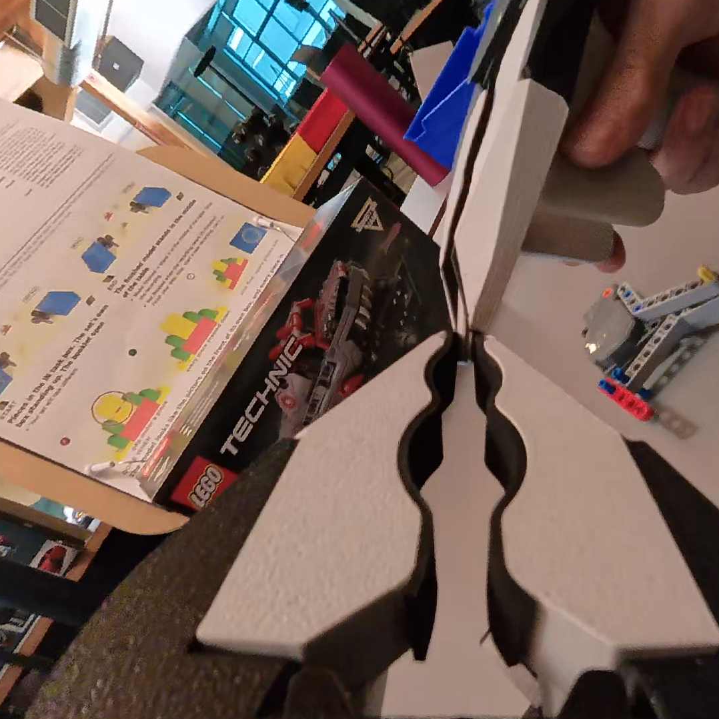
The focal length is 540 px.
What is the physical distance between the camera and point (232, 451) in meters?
0.363

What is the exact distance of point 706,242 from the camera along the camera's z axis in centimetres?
27.2

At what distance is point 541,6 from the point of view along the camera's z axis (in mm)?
142

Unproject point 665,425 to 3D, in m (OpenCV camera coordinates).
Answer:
(0.145, 0.032, 0.227)

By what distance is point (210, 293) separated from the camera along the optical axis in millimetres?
532

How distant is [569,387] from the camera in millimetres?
300

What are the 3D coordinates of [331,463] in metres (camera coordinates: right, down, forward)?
(-0.003, 0.018, 0.093)

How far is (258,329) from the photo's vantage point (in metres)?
0.381

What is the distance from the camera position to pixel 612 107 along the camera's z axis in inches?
5.65

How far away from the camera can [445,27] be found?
3350 mm

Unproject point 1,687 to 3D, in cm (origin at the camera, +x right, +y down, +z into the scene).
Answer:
(-82.0, 79.1, 140.8)

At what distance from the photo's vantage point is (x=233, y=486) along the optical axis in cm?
9.2
